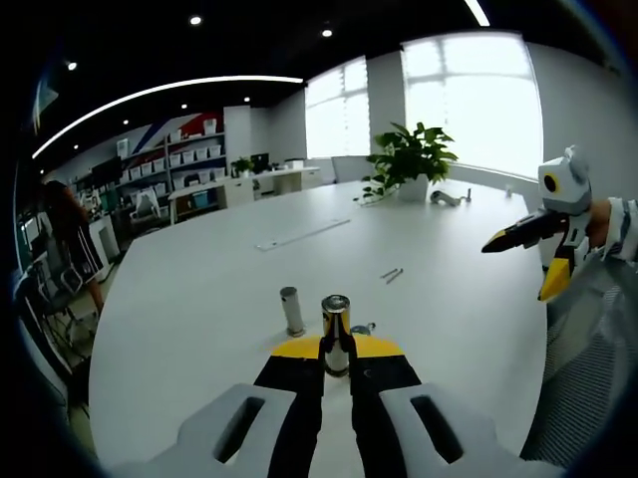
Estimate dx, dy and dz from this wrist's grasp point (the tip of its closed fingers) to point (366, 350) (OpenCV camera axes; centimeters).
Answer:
(1.2, -0.9, -2.8)

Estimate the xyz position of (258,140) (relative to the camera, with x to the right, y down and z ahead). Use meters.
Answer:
(-2.014, -2.794, 5.015)

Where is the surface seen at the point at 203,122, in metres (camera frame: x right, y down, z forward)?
(-3.102, -2.901, 3.760)

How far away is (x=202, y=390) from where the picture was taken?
0.156 meters

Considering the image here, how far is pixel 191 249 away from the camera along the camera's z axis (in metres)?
0.507

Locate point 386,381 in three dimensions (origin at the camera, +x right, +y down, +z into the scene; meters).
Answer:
(0.020, 0.050, 0.062)

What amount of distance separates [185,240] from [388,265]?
0.622 meters

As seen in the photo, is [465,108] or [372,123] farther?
[372,123]

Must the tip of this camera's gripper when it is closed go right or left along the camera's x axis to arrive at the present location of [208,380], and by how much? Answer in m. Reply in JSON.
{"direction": "left", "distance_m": 0.144}

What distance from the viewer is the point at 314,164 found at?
419.2 centimetres

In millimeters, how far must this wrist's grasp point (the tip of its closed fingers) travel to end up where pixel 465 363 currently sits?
181

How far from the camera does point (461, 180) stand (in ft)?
6.648

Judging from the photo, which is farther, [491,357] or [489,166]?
[489,166]

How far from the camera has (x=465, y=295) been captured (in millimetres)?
291

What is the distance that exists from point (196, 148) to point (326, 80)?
3.410 m

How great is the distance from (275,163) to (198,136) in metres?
2.284

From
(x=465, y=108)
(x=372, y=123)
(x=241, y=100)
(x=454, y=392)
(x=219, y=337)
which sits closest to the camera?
(x=454, y=392)

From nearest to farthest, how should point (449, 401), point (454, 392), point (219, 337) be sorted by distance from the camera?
1. point (449, 401)
2. point (454, 392)
3. point (219, 337)

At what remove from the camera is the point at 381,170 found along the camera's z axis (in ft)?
2.859

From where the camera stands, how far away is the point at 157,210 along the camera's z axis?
3.184 m

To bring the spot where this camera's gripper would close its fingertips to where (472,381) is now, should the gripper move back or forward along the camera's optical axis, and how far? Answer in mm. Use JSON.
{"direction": "forward", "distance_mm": 37}

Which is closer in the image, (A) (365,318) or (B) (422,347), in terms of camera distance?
(B) (422,347)

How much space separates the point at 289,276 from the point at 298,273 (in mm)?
19

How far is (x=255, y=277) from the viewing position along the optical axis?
0.377 meters

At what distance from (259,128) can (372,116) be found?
11.964 ft

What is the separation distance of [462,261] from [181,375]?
20.70 inches

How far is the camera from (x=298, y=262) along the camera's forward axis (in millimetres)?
427
